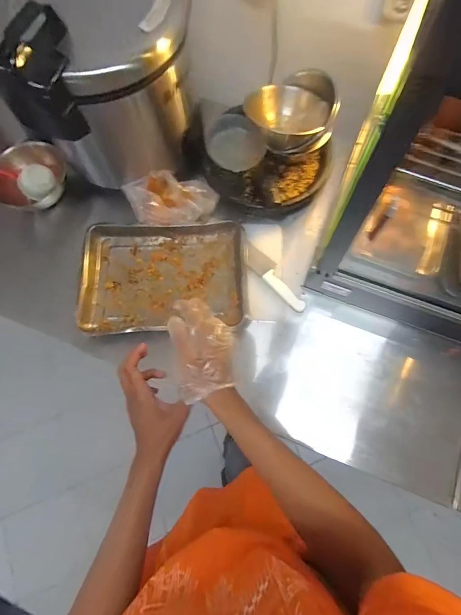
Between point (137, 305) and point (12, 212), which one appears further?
point (12, 212)

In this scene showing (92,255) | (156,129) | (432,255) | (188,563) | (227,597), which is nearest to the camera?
(227,597)

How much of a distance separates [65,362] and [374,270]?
1.216 metres

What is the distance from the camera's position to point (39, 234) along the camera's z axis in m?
0.956

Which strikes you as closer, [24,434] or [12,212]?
[12,212]

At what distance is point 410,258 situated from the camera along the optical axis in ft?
2.212

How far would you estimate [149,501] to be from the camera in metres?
0.450

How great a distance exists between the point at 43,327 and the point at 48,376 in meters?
0.219

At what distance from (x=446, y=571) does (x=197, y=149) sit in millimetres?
2178

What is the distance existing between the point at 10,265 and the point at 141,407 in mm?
1002

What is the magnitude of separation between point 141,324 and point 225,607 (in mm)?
546

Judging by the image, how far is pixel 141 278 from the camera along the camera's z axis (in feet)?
2.667

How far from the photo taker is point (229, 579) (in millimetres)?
361

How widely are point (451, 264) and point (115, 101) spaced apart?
29.45 inches

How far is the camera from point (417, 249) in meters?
0.676

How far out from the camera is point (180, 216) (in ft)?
2.619

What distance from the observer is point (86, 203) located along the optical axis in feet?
3.345

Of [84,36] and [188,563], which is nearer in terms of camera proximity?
[188,563]

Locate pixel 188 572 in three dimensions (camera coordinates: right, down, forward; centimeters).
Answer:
(-4.7, 30.0, 39.0)

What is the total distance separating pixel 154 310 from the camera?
31.00 inches

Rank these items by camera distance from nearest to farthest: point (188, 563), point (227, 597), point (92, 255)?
point (227, 597) → point (188, 563) → point (92, 255)

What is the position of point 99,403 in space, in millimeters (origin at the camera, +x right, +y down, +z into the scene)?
(-557, 408, 1455)

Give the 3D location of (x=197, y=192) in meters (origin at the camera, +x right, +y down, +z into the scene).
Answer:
(-0.077, -0.273, 0.794)
